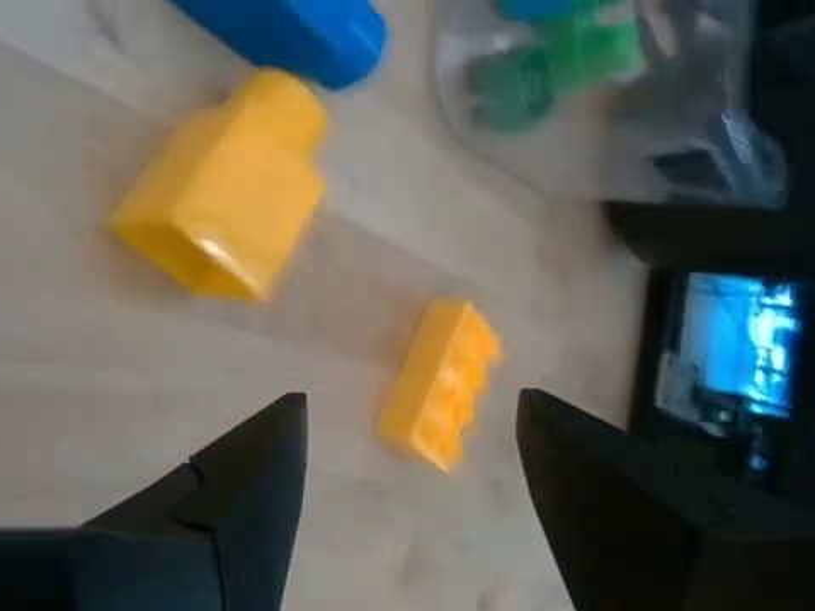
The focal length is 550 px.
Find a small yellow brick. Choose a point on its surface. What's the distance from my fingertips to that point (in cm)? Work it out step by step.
Where the fingertips would meet: pixel (409, 408), depth ~ 11.0 cm
Small yellow brick: pixel (439, 383), depth ~ 21.5 cm
Ahead = object depth - fingertip depth = 21.5 - 11.0 = 10.5 cm
Right of the fingertips ~ 2.2 cm
Down from the fingertips ~ 0.9 cm
Straight-line distance = sqrt(ahead**2 + right**2 + down**2) = sqrt(10.5**2 + 2.2**2 + 0.9**2) = 10.8 cm
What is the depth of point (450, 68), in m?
0.233
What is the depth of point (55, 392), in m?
0.127
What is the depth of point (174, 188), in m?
0.119
